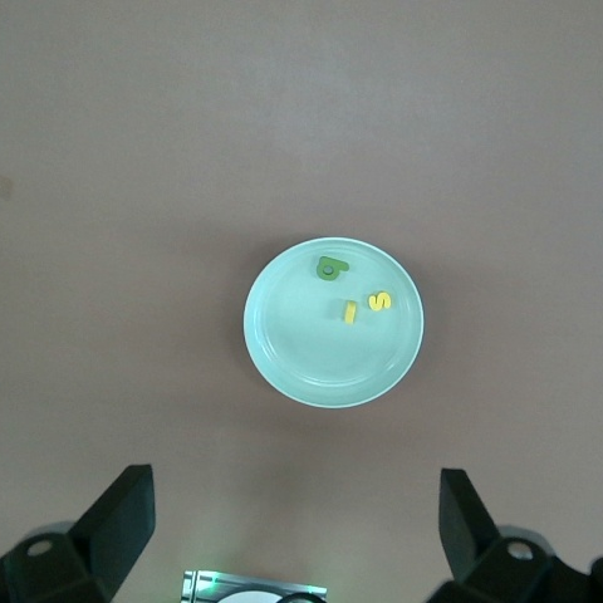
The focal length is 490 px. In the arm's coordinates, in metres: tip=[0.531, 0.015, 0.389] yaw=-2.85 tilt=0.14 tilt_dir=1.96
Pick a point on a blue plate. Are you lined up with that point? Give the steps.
Blue plate: pixel (334, 308)
Where the gripper would land: (315, 269)
Offset right in the picture ≈ 0.021 m
Offset up in the picture ≈ -0.045 m
Picture right, in the arm's axes = (cos(yaw), sin(yaw)) = (cos(-2.85), sin(-2.85)) = (-0.958, -0.287)
Picture up, in the arm's axes = (-sin(yaw), cos(yaw)) = (0.287, -0.958)
Move = offset right · picture right + offset up · picture up = 0.021 · (-0.958, -0.287) + (-0.045) · (0.287, -0.958) = (-0.033, 0.037) m
Goal = tip + move = (0.531, 0.015) + (-0.033, 0.037) = (0.498, 0.052) m
Distance to move = √((-0.033)² + 0.037²) = 0.050 m
Lined up (within 0.02 m)? 0.050 ≥ 0.02, so no
